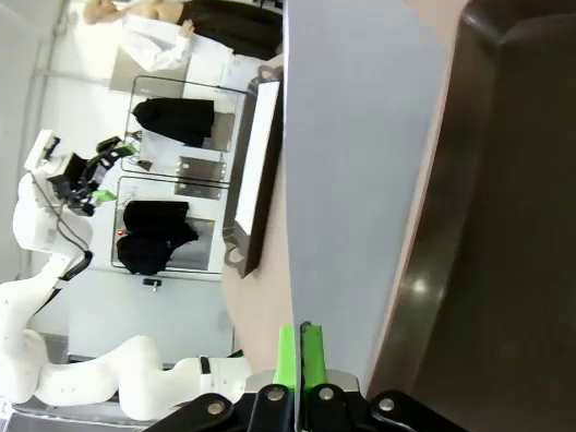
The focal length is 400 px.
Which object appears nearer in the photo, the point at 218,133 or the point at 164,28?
the point at 164,28

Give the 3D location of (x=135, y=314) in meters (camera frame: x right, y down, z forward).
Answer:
(-1.733, 1.110, 4.206)

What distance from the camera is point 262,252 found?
680mm

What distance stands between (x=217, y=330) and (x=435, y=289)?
456.9cm

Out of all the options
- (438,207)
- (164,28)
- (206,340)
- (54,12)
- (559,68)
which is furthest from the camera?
(206,340)

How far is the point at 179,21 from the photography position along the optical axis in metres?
1.914

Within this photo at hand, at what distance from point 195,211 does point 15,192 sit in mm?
1859

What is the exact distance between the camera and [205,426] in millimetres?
84

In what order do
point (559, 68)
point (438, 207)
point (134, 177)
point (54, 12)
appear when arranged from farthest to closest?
point (134, 177) > point (54, 12) > point (438, 207) > point (559, 68)

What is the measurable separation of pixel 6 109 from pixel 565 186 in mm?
3464

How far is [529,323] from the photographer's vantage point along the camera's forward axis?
19.5cm

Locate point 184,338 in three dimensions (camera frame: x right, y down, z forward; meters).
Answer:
(-1.222, 1.443, 4.445)

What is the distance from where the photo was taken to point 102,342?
4154 mm

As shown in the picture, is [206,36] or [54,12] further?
[54,12]

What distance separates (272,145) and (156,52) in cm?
170.5

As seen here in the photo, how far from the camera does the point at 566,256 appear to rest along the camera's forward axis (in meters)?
0.176

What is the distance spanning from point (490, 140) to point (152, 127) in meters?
3.562

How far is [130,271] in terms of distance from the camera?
399.9cm

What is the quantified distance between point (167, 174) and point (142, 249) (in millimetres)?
833

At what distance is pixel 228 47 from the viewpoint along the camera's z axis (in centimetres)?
203.8

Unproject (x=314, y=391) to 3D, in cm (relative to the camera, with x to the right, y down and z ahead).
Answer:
(0.7, 4.6, 9.8)

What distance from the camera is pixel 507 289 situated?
21.4 centimetres
